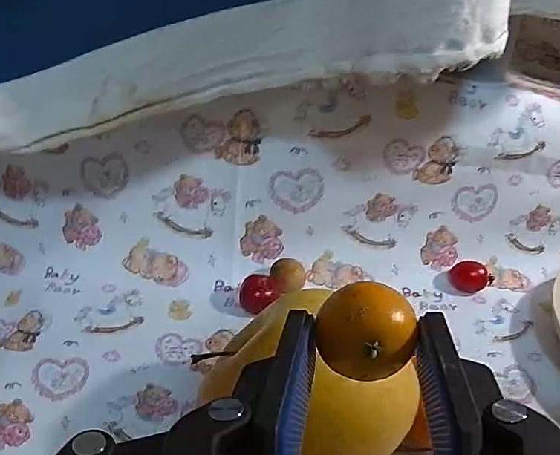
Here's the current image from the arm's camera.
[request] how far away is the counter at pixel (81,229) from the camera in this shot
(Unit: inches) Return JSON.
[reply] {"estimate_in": 12.2}
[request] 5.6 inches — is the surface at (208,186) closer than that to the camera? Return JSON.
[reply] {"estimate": false}
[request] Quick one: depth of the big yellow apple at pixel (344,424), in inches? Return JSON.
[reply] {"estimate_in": 5.9}
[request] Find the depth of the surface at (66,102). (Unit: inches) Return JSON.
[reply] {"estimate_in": 8.6}
